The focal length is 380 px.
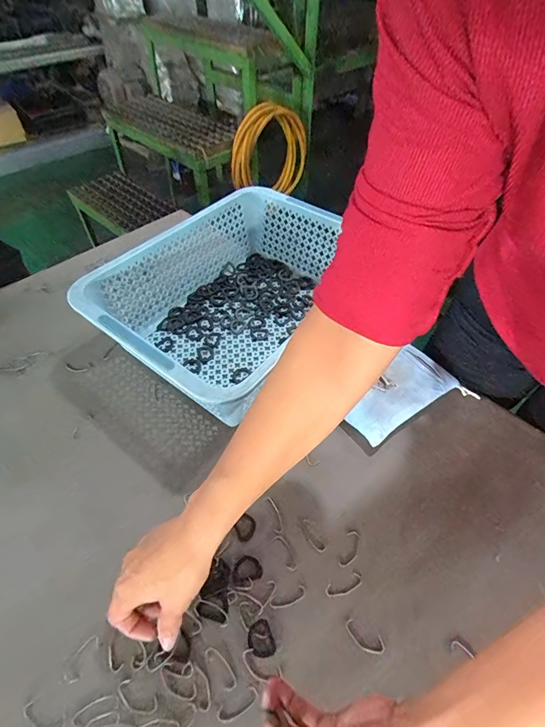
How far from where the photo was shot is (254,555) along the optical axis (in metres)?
0.396

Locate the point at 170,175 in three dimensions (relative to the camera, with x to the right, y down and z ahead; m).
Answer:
(-0.486, -0.894, 1.800)

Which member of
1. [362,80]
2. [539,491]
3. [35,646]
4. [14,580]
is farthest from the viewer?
[362,80]

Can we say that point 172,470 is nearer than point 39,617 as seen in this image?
No

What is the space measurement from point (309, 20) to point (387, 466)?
164.5cm

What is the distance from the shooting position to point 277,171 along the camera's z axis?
162.7cm

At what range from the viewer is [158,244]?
572mm

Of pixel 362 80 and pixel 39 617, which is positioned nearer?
pixel 39 617

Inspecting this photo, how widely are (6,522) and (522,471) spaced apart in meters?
0.612

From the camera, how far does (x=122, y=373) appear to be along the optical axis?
55.6 centimetres

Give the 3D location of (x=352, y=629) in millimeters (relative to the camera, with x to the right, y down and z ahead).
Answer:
(75, 250, 355)

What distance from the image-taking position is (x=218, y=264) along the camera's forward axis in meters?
0.684

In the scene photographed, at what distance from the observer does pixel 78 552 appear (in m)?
0.403

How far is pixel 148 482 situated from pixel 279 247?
469 mm

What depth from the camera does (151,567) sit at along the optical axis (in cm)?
29.8

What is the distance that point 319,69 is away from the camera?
1.514 m

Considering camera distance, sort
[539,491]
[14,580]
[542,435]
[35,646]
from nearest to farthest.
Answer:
[35,646], [14,580], [539,491], [542,435]

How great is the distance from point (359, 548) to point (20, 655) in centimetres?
33.5

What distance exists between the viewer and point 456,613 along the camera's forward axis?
0.372 metres

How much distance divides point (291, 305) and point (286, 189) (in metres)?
1.209

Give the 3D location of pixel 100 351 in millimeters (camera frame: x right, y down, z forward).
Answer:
(-262, -18, 574)

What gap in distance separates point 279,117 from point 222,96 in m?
0.987
